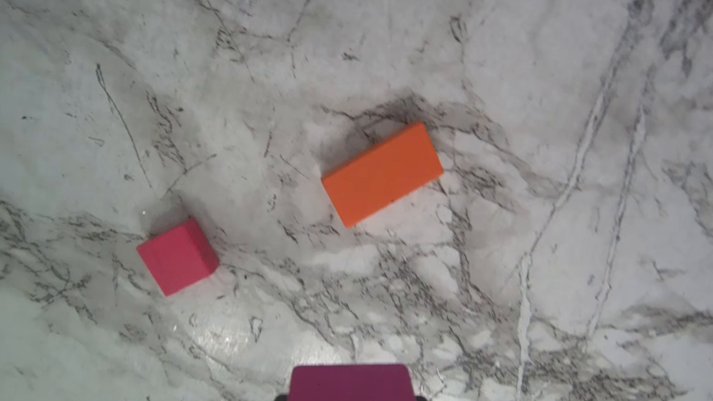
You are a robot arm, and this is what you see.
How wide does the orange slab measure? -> 2.9 cm
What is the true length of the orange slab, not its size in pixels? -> 6.0 cm
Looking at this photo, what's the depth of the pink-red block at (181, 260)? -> 19.0 cm
